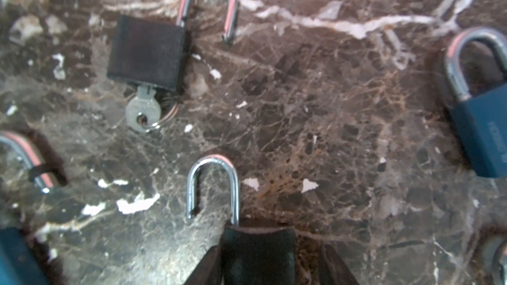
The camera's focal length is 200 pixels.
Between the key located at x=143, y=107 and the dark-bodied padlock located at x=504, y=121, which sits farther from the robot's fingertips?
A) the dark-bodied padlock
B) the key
A
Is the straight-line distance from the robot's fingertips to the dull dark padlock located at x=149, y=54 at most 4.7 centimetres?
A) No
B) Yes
A
